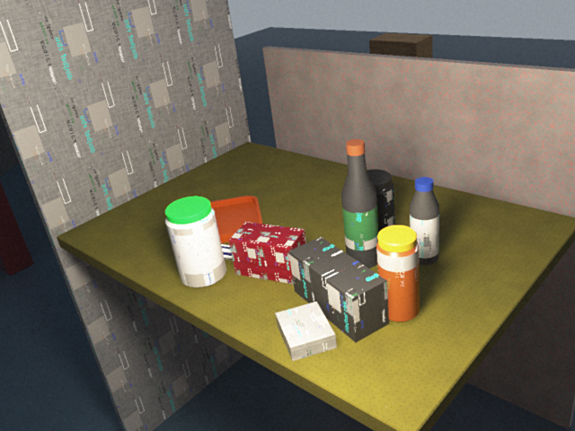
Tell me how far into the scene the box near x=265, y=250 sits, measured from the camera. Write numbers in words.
Three feet.
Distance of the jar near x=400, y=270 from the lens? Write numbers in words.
Three feet.
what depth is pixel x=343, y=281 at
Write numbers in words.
Three feet.
